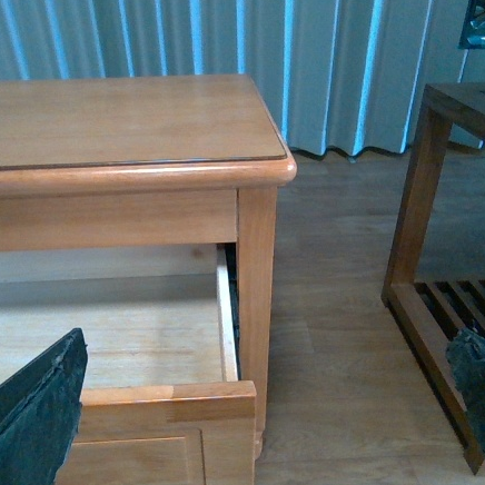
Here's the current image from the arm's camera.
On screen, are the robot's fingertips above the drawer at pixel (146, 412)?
yes

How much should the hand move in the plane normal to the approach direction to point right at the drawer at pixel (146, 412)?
left by 61 millimetres, then down by 179 millimetres

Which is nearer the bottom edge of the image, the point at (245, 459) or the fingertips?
the point at (245, 459)

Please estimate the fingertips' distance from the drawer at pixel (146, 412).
226 millimetres

